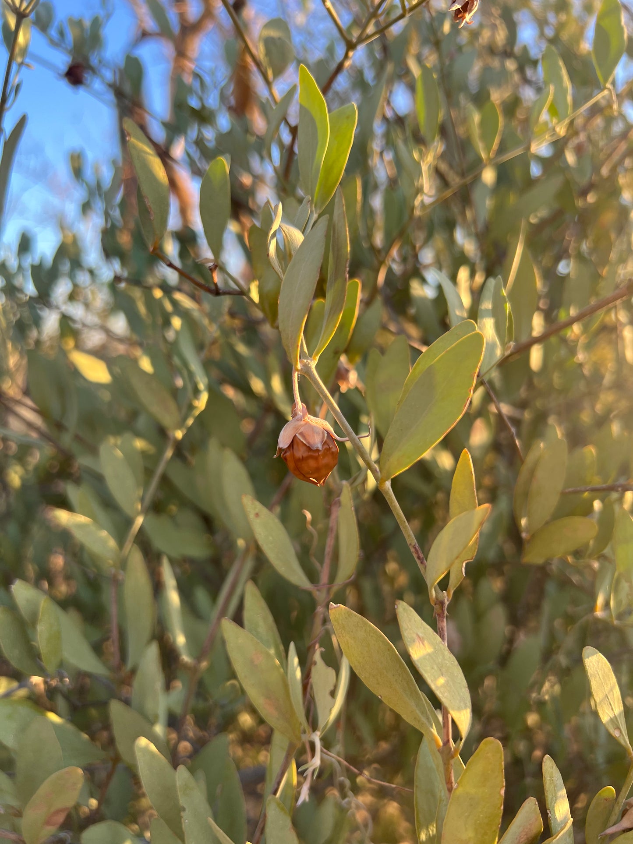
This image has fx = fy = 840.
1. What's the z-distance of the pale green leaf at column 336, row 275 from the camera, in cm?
17.8 centimetres
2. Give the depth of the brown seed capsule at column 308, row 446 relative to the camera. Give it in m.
0.171 metres
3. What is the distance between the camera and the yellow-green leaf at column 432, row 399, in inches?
6.3 inches
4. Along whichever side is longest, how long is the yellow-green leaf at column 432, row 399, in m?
0.034 metres
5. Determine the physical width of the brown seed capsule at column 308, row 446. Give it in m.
0.012 metres
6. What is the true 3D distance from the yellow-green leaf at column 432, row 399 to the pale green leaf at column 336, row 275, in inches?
1.4 inches
